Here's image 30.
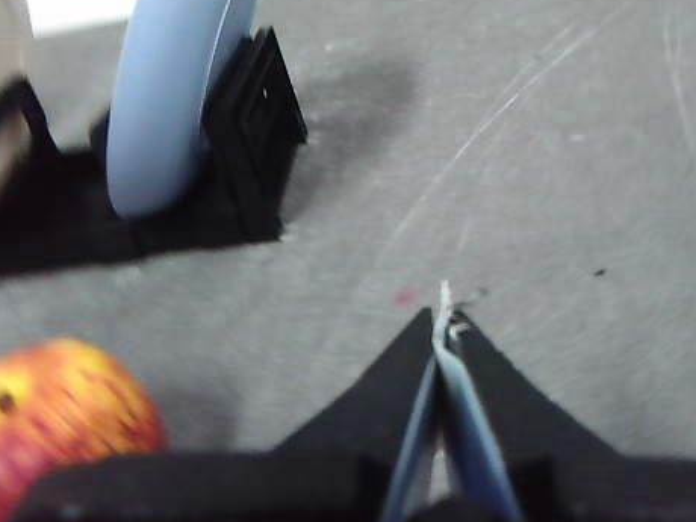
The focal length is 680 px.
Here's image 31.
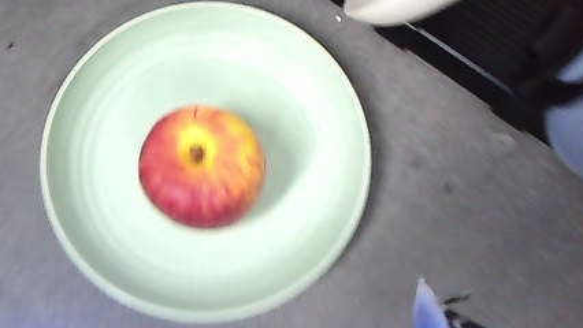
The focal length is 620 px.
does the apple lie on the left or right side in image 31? Left.
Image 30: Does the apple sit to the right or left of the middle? Left.
